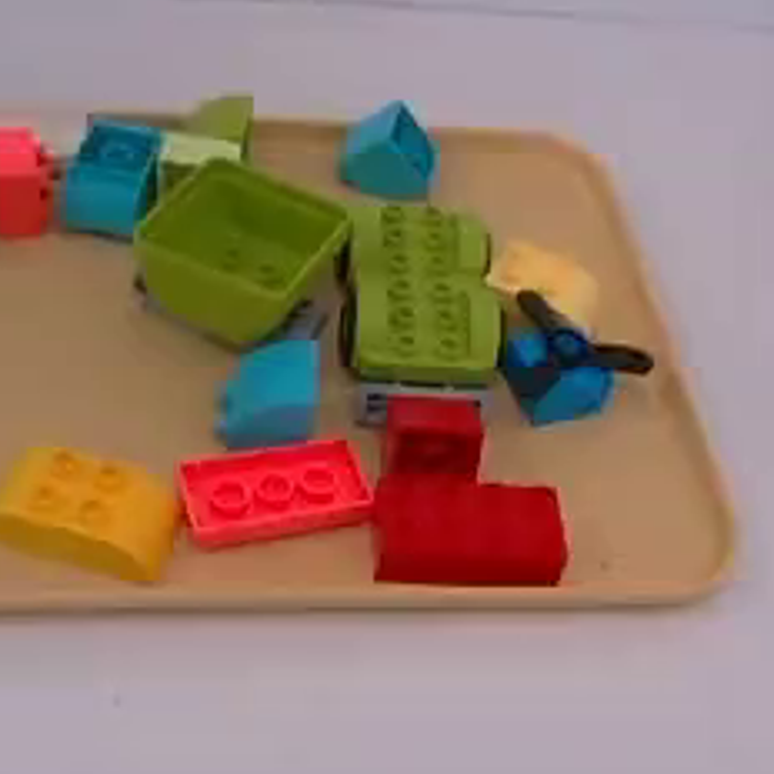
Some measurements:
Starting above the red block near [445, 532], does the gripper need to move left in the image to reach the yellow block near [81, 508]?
Yes.

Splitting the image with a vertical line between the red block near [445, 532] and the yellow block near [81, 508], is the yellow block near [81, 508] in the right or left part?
Left.

